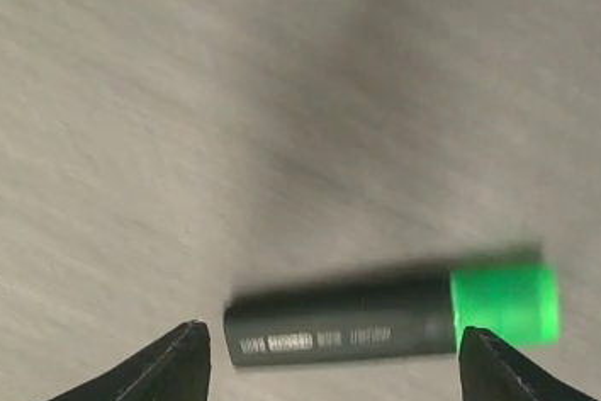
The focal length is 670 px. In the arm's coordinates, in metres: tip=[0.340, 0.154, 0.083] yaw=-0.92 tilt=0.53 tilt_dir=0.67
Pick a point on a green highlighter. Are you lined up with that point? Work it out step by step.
Green highlighter: pixel (403, 315)
Going straight down, the gripper lands at: (338, 240)
Offset right in the picture ≈ 0.020 m
Offset up in the picture ≈ -0.019 m
Picture right, in the arm's axes = (cos(yaw), sin(yaw)) = (cos(-0.92), sin(-0.92)) = (0.606, -0.796)
Picture up, in the arm's axes = (-sin(yaw), cos(yaw)) = (0.796, 0.606)
Move = offset right × picture right + offset up × picture up = 0.020 × (0.606, -0.796) + (-0.019) × (0.796, 0.606) = (-0.003, -0.027) m
New position = tip + move = (0.340, 0.154) + (-0.003, -0.027) = (0.337, 0.127) m
Length of the move = √((-0.003)² + (-0.027)²) = 0.027 m
Lined up (within 0.02 m)? 0.027 ≥ 0.02, so no
